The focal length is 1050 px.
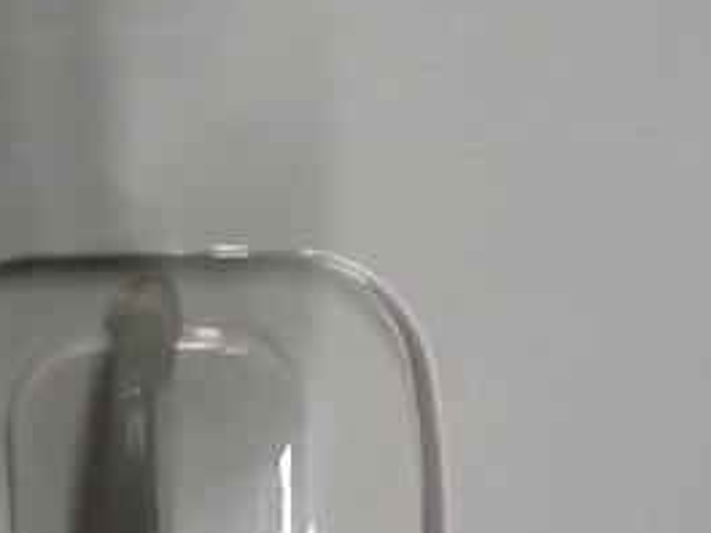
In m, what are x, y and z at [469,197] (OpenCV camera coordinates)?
(0.023, -0.014, 0.224)

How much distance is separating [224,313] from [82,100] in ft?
0.169

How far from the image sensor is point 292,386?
0.219 metres

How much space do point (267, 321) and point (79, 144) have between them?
0.174 ft

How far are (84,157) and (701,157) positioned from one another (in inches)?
5.11

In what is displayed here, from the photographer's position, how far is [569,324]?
0.234 m

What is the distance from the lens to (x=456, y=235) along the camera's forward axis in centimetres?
22.5

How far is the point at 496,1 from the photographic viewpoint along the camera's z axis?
217mm

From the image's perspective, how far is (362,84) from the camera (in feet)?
0.702

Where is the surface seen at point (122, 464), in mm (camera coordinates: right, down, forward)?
(-41, 35, 177)

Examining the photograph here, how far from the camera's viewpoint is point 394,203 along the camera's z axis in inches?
8.68

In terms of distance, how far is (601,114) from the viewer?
0.227m

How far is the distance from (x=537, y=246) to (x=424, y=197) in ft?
0.089

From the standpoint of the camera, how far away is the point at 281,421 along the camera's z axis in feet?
0.716

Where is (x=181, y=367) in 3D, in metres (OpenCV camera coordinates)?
(-0.036, 0.021, 0.210)

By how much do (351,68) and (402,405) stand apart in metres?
0.072

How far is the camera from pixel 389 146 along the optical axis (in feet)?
0.715
